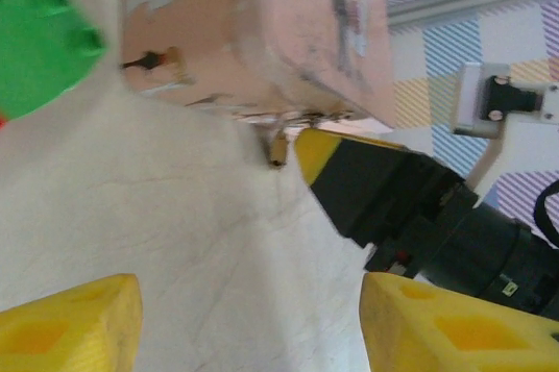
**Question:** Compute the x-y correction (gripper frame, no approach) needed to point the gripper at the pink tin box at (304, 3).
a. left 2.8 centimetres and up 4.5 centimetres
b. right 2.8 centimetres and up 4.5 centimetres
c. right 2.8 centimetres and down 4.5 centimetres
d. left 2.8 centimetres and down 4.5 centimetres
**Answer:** b.

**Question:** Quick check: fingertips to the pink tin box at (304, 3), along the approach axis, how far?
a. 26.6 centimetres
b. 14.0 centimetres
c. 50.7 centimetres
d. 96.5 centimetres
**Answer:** b.

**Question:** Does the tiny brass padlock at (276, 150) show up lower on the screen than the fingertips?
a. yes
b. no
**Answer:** b.

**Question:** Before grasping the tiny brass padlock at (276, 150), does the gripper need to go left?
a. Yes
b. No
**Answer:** b.

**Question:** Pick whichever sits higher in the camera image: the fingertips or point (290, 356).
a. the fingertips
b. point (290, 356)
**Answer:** a.

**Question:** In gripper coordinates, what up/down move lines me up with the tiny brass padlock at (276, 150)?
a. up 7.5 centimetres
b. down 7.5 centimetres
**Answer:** b.

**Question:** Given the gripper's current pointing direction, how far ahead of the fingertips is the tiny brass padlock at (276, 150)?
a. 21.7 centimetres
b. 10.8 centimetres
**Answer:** a.

